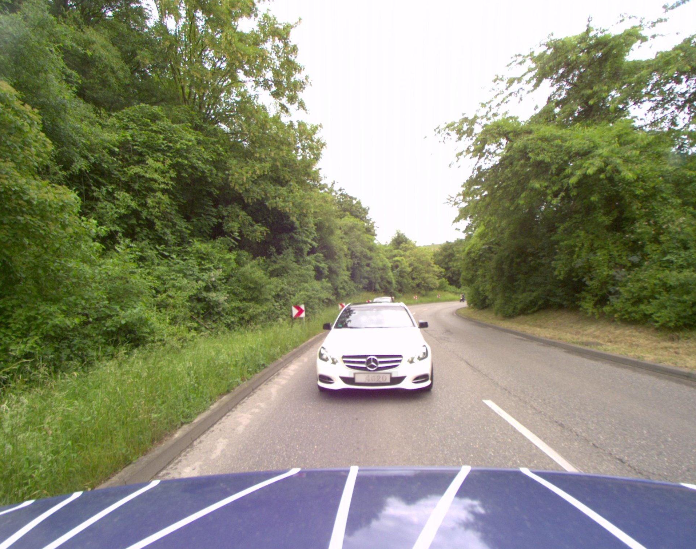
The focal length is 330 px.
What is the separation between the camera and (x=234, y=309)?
11.1 m

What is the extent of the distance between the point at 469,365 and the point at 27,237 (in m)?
7.85

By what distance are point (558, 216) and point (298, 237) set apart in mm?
12101

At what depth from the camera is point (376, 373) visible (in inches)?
183

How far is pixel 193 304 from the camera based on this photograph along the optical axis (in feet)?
31.4

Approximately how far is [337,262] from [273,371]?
760 inches

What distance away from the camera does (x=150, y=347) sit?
712cm

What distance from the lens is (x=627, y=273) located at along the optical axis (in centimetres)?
977

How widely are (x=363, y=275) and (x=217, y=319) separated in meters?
29.2

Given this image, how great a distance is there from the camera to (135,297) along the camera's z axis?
24.1 ft

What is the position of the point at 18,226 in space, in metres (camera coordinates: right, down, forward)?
(-3.50, -0.50, 3.65)

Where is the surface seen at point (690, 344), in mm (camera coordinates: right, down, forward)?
(7821, 1608, 7294)

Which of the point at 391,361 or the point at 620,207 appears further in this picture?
the point at 620,207

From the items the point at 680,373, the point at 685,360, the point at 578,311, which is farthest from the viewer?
the point at 578,311

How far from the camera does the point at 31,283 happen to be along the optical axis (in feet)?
13.3

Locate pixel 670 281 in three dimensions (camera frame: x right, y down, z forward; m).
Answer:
(7.22, 0.16, 7.28)

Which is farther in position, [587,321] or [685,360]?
[587,321]

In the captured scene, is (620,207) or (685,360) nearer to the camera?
(685,360)

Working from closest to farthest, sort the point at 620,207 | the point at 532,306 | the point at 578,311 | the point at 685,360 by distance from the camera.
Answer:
1. the point at 685,360
2. the point at 620,207
3. the point at 578,311
4. the point at 532,306

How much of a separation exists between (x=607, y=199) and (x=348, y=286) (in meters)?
23.9

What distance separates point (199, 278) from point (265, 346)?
11.8 ft

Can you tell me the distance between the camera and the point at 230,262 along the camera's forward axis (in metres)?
12.1

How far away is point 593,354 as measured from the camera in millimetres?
7961
